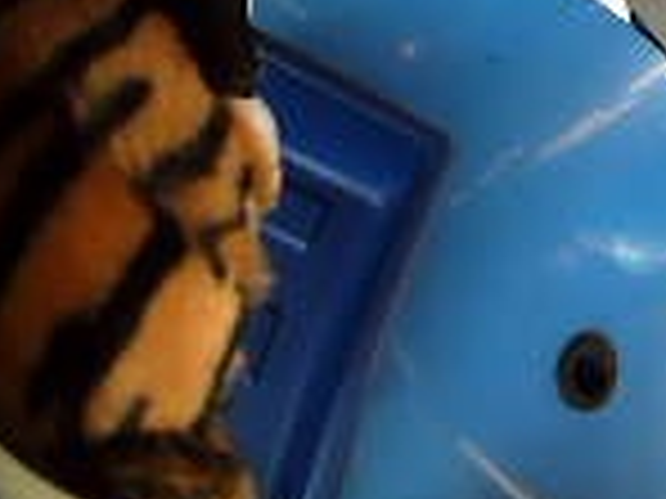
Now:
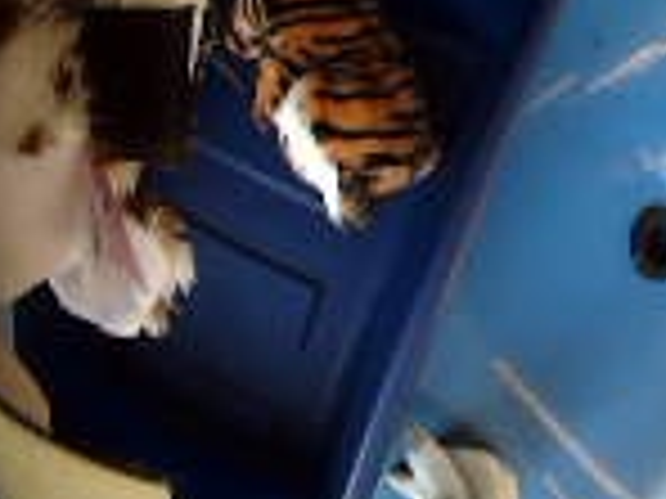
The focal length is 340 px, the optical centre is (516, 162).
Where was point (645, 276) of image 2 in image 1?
[578, 408]
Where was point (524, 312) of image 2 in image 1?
[446, 457]
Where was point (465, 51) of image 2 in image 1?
[370, 191]
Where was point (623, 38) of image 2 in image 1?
[546, 152]
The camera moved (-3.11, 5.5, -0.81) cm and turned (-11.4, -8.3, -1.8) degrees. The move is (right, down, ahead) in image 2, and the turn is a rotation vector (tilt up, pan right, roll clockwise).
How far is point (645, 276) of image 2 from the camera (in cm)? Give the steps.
Match in image 1: (578, 408)
Lens distortion: too large to triangulate
Estimated depth ≈ 28.8 cm
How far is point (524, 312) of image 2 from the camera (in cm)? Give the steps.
Match in image 1: (446, 457)
Lens distortion: too large to triangulate
Estimated depth ≈ 24.3 cm
